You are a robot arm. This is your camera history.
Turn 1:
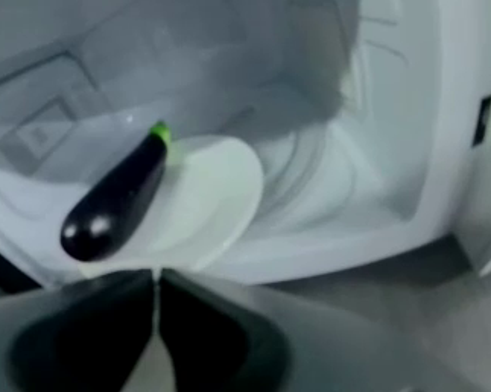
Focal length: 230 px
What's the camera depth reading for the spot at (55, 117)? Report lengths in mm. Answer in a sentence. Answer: The range from the camera to the spot at (55, 117) is 209 mm.
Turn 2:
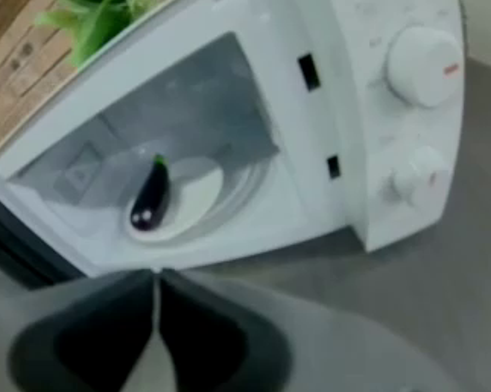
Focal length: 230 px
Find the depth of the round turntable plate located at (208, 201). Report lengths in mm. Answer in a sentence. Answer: Along the camera's viewing axis, the round turntable plate located at (208, 201) is 291 mm out.
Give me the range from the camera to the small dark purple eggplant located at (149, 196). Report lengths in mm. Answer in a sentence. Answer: The distance between the lens and the small dark purple eggplant located at (149, 196) is 290 mm.
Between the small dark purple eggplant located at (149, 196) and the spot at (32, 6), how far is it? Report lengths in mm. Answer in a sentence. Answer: As the crow flies, the spot at (32, 6) to the small dark purple eggplant located at (149, 196) is 544 mm.
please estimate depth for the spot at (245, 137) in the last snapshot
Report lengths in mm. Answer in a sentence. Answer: Along the camera's viewing axis, the spot at (245, 137) in the last snapshot is 358 mm out.
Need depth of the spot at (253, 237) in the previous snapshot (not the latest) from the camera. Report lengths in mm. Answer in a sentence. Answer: The estimated depth of the spot at (253, 237) in the previous snapshot (not the latest) from the camera is 139 mm.
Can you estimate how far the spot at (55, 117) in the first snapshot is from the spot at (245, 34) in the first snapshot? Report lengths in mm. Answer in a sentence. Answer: The distance separating the spot at (245, 34) in the first snapshot and the spot at (55, 117) in the first snapshot is roughly 270 mm.
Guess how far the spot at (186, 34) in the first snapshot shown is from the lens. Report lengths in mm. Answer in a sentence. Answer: Seen from the camera, the spot at (186, 34) in the first snapshot shown lies at a depth of 244 mm.
